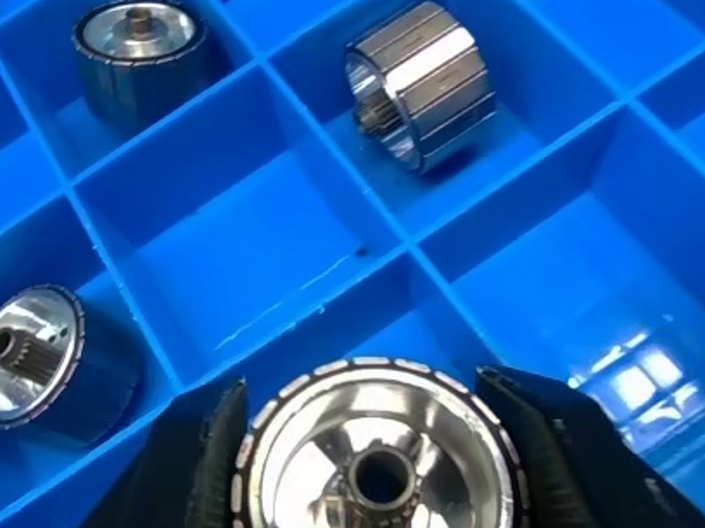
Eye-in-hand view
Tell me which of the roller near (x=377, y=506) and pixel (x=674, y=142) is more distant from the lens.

Pixel (x=674, y=142).

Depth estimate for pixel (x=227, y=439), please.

9.1 centimeters.

